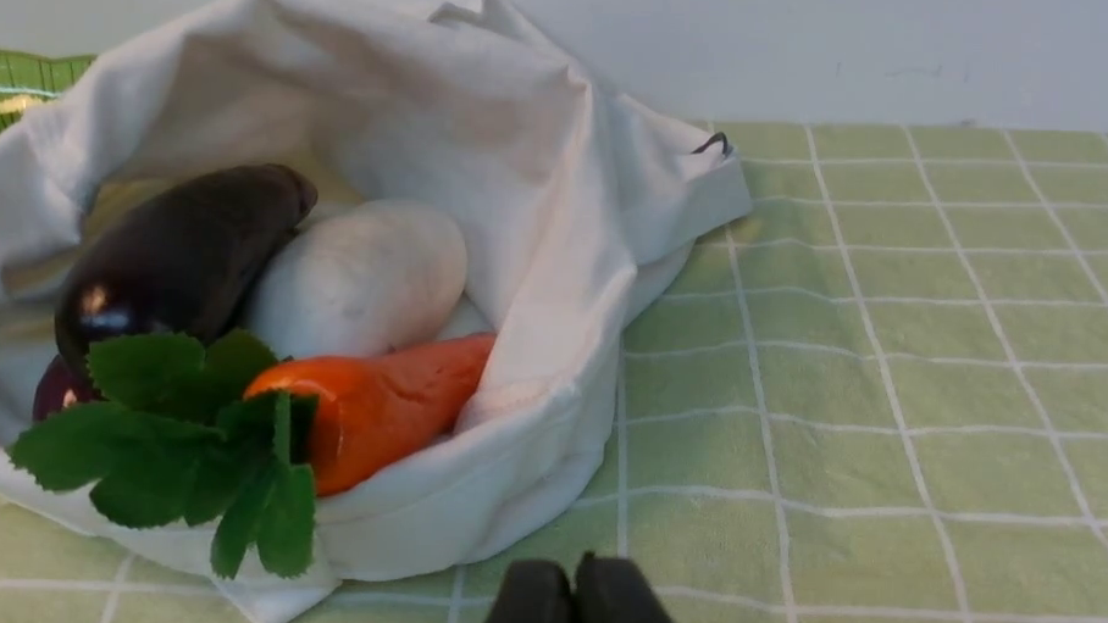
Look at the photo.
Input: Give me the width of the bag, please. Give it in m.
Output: about 0.206 m
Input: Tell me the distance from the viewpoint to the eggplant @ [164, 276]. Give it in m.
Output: about 0.302 m
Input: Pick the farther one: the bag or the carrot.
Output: the bag
